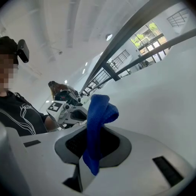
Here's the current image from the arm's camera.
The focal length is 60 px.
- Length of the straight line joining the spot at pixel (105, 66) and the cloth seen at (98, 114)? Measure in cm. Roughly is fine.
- roughly 65 centimetres
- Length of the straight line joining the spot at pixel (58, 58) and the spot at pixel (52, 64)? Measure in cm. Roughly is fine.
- roughly 57 centimetres
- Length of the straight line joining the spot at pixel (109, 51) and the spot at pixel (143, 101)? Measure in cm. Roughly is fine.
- roughly 50 centimetres
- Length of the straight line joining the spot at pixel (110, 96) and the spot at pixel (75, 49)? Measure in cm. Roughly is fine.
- roughly 470 centimetres
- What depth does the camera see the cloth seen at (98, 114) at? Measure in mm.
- roughly 95 millimetres
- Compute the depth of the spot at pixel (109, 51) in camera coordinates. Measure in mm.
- roughly 424 millimetres
